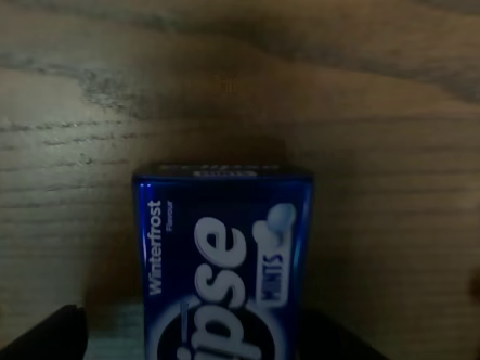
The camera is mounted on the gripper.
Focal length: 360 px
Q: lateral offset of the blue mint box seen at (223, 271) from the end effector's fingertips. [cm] 0.6cm to the right
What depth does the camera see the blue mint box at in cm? 7.6cm
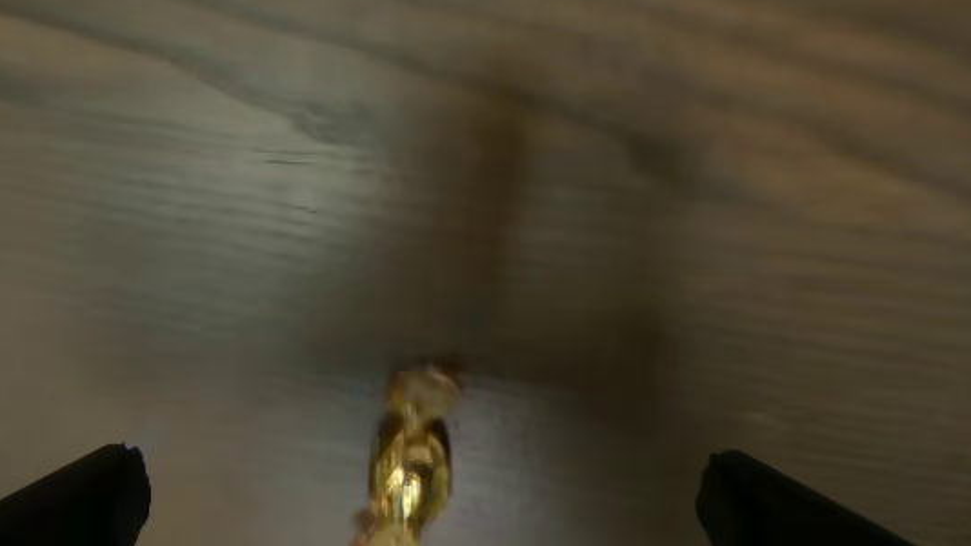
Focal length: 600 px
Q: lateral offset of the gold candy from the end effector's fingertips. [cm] 0.5cm to the left
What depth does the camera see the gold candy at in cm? 14.5cm
